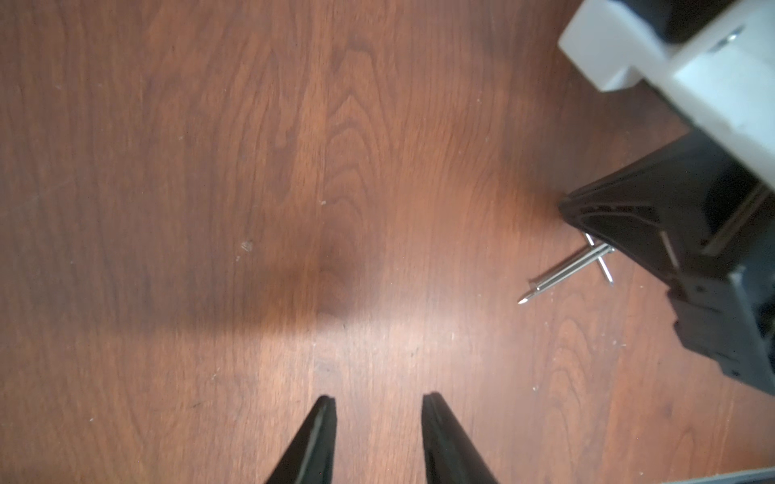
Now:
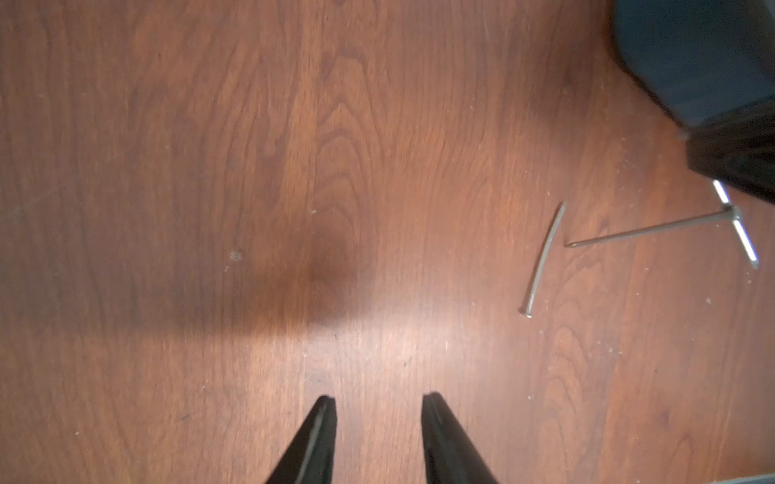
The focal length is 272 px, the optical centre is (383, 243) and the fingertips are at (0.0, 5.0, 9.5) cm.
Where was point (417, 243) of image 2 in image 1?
[424, 235]
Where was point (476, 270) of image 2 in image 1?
[483, 261]
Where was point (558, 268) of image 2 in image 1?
[562, 260]
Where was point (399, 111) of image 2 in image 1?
[407, 104]
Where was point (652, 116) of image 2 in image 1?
[656, 110]
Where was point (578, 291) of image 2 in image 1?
[582, 283]
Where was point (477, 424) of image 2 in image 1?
[483, 415]
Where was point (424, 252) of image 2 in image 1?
[431, 243]
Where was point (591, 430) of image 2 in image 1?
[595, 421]
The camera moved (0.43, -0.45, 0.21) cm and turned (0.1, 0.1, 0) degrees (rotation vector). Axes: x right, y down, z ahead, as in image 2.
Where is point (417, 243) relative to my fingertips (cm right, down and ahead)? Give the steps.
Same point in image 1: (424, 235)
Lens distortion: small
Without the rotation = (424, 235) rotated by (-0.1, -0.1, 0) degrees = (424, 235)
Parallax in y = 235 - 243 = -8 px, too small to triangulate
Depth ≈ 15.6 cm
Right of the camera = (x - centre x) · depth / focal length = (417 - 383) · 15.6 / 272 = 1.9 cm
Down from the camera = (y - centre y) · depth / focal length = (243 - 243) · 15.6 / 272 = 0.0 cm
From the fingertips = (right, down, depth) - fingertips = (1.9, 0.0, 15.6) - (0.0, 5.0, 9.5) = (1.9, -5.0, 6.1) cm
Between the fingers? no
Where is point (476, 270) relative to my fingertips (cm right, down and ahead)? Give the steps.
Same point in image 1: (483, 261)
Lens distortion: small
Without the rotation = (483, 261) rotated by (-0.1, -0.1, 0) degrees = (482, 261)
Parallax in y = 261 - 270 = -9 px, too small to triangulate
Depth ≈ 16.6 cm
Right of the camera = (x - centre x) · depth / focal length = (476 - 383) · 16.6 / 272 = 5.7 cm
Down from the camera = (y - centre y) · depth / focal length = (270 - 243) · 16.6 / 272 = 1.6 cm
From the fingertips = (right, down, depth) - fingertips = (5.7, 1.6, 16.6) - (0.0, 5.0, 9.5) = (5.7, -3.4, 7.1) cm
Between the fingers? no
